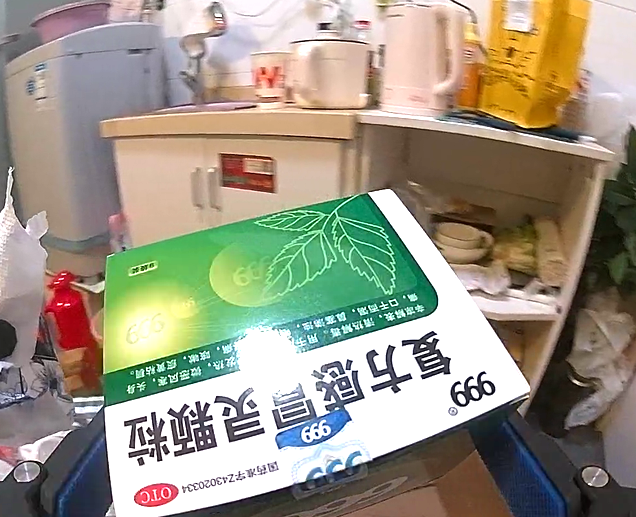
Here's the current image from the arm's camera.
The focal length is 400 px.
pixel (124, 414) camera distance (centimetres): 7.6
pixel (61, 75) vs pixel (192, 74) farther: pixel (192, 74)
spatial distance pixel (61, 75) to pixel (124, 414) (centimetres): 119.3
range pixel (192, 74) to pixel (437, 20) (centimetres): 80.6
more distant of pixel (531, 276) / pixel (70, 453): pixel (531, 276)
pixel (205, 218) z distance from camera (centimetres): 96.7
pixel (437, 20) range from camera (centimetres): 67.3
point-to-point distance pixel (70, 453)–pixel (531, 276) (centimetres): 93.9
